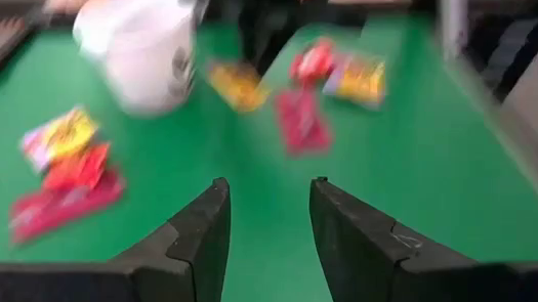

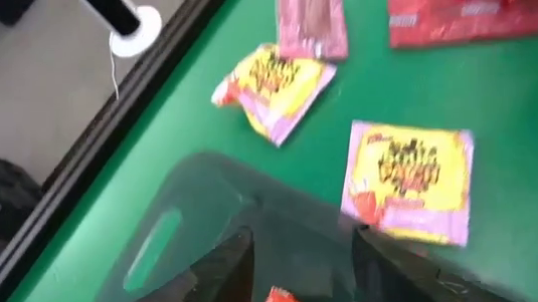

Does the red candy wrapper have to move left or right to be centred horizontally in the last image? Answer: left
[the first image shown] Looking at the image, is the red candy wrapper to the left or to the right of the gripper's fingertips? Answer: left
